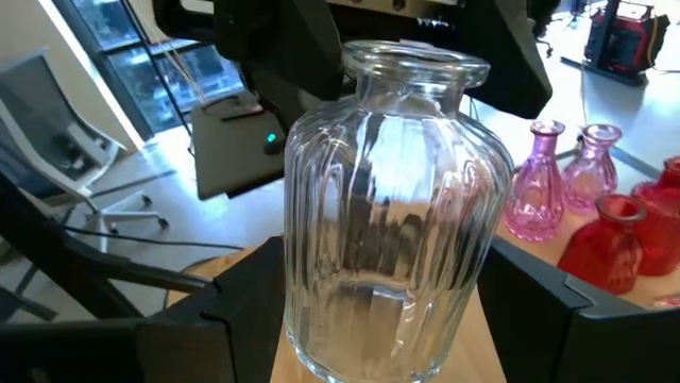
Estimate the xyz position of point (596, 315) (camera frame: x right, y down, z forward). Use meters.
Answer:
(0.044, 0.022, 0.060)

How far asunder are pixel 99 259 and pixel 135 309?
12.0 centimetres

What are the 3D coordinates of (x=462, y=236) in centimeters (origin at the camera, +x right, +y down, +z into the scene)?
(2.6, 1.0, 7.8)

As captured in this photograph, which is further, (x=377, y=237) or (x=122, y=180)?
(x=122, y=180)

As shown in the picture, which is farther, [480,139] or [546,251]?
[546,251]

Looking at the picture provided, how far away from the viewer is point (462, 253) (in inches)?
3.17

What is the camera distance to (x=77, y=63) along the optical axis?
8.782ft

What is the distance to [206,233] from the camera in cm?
211.7

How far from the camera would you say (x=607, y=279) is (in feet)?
1.109

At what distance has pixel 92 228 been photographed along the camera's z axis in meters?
2.166

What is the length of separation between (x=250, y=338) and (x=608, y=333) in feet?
0.214

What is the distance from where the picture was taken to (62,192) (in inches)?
71.51

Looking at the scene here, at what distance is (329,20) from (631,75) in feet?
11.379

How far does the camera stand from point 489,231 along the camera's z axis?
8.2cm

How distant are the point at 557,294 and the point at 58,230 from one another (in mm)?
527

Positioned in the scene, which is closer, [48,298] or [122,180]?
[48,298]

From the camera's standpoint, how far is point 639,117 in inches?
87.76

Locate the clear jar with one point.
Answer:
(385, 213)
